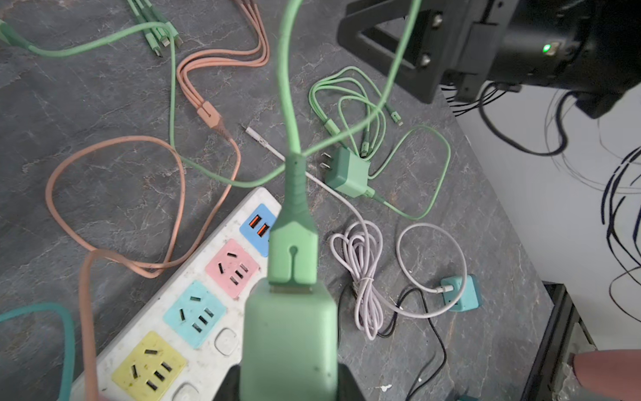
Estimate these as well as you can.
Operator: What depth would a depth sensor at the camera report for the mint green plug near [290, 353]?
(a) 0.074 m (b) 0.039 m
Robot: (a) 0.074 m
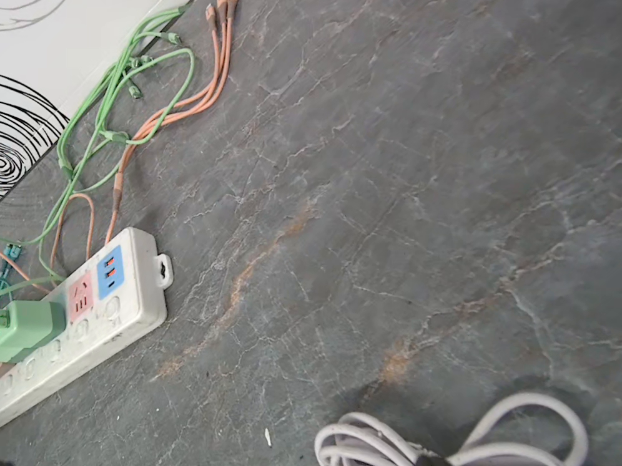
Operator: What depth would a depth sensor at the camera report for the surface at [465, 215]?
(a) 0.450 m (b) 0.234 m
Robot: (b) 0.234 m
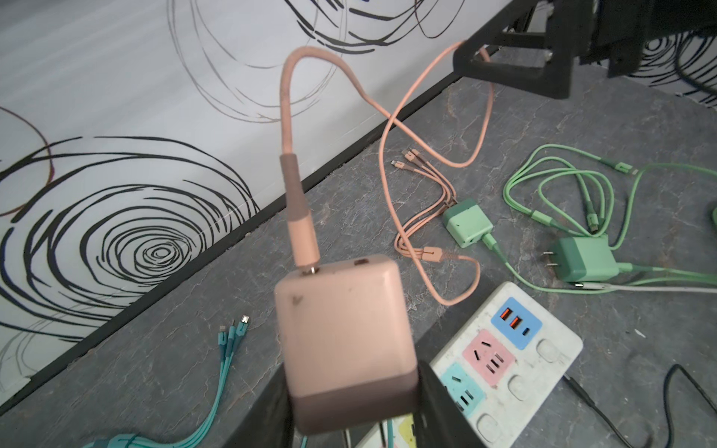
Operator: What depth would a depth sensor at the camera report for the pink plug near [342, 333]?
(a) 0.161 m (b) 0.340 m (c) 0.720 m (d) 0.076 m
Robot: (d) 0.076 m
